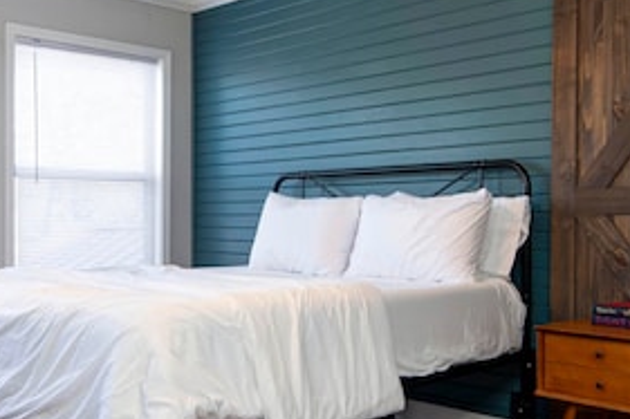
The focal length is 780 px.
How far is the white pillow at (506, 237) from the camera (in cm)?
369.9
